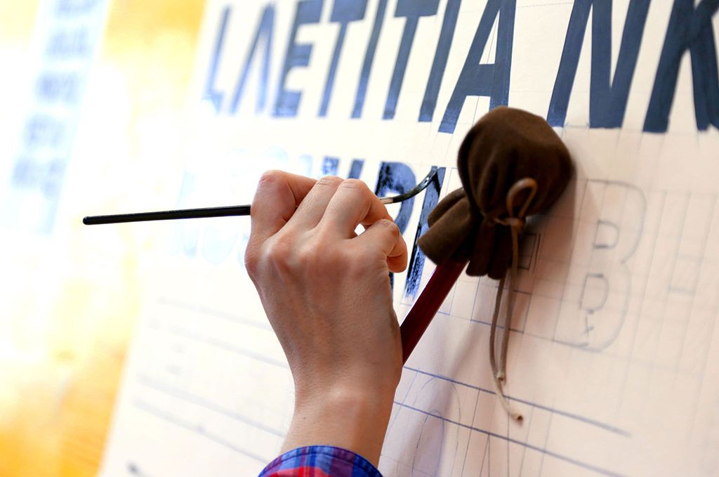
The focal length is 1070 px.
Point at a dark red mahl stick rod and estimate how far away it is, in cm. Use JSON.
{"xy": [427, 304], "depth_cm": 64.0}
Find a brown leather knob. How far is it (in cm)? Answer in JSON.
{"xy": [491, 185], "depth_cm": 59.7}
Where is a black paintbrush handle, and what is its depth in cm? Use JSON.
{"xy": [169, 215], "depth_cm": 69.6}
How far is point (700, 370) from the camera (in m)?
0.56
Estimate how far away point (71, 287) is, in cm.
93.9
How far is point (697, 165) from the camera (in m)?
0.58
